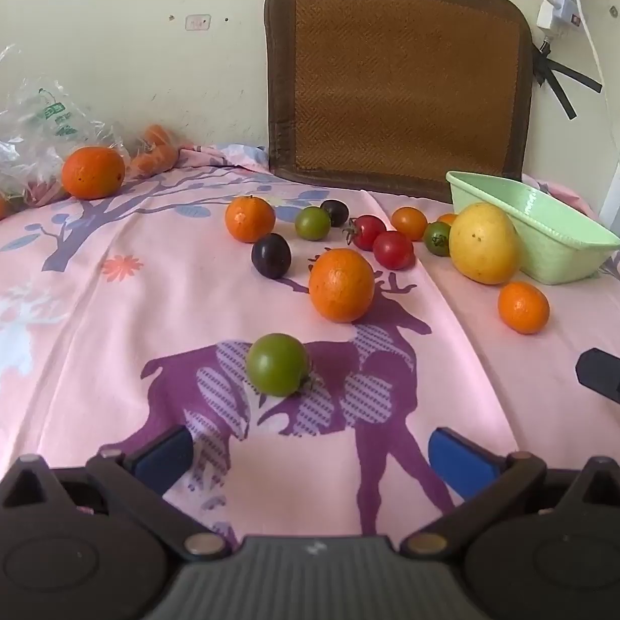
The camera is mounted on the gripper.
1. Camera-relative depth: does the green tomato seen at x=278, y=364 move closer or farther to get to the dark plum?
Farther.
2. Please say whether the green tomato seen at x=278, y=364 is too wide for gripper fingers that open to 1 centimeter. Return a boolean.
True
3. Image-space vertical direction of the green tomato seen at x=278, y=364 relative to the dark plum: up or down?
Down.
